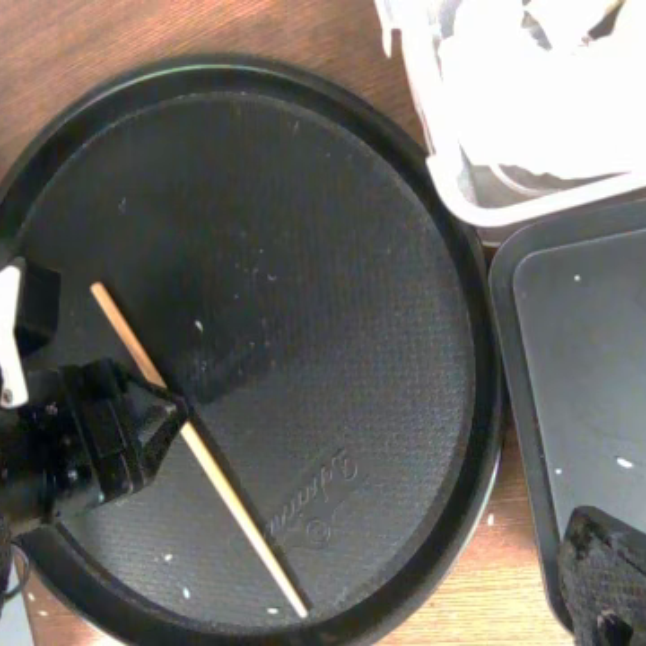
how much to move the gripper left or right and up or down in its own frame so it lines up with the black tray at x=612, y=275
Aligning the claw with the black tray at x=612, y=275 in the gripper's own frame takes 15.3 cm to the right and 2.1 cm down.
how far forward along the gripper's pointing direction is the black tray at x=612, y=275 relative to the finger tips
In the gripper's forward direction, the gap from the tips to the black tray at x=612, y=275 measures 18.4 cm.
